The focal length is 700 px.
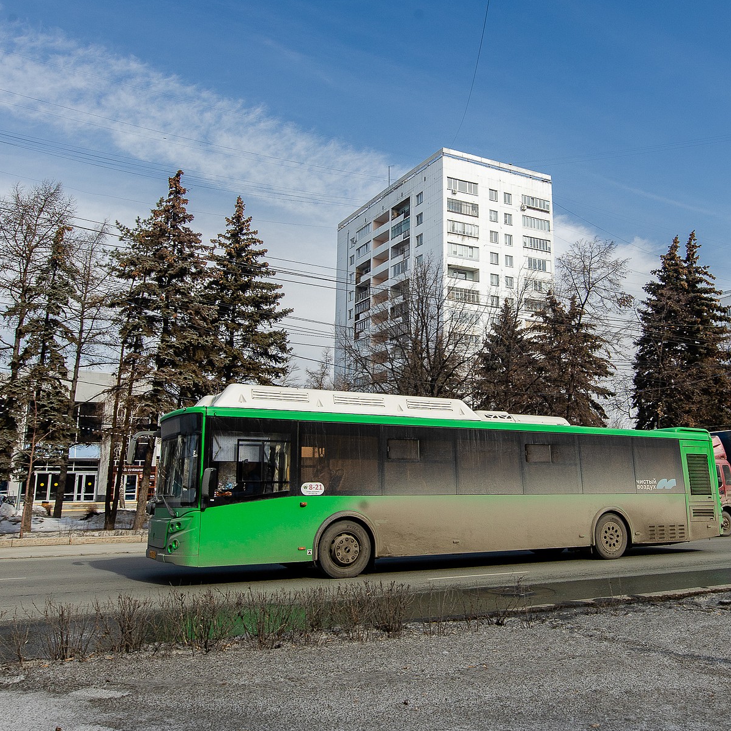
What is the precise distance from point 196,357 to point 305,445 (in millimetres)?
16303

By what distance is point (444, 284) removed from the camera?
3781cm

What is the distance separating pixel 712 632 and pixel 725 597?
8.48 feet

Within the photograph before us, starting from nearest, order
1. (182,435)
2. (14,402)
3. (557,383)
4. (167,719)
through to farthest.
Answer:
(167,719)
(182,435)
(14,402)
(557,383)

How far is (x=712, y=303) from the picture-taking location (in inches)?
1681

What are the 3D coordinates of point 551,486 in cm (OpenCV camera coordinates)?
(401, 260, 1500)

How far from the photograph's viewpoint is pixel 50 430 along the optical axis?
989 inches

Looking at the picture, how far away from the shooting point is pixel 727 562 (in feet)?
49.5

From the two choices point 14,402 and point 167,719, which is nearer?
point 167,719

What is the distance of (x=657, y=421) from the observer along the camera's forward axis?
3881 cm

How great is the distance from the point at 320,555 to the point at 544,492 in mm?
5333

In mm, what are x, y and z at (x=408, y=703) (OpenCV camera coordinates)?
(302, 2384, 4919)

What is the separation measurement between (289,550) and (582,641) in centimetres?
627

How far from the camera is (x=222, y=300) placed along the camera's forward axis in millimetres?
30580

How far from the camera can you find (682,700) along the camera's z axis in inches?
197

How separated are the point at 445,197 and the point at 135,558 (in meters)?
67.3

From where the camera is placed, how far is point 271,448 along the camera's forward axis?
40.2 ft

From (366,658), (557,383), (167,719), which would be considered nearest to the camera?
(167,719)

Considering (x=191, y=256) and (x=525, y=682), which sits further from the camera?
(x=191, y=256)

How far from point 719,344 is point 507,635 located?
41.7m

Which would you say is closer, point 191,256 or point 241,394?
point 241,394

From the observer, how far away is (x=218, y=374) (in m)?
29.0

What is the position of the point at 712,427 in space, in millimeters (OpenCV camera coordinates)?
(20517, 3684, 41117)
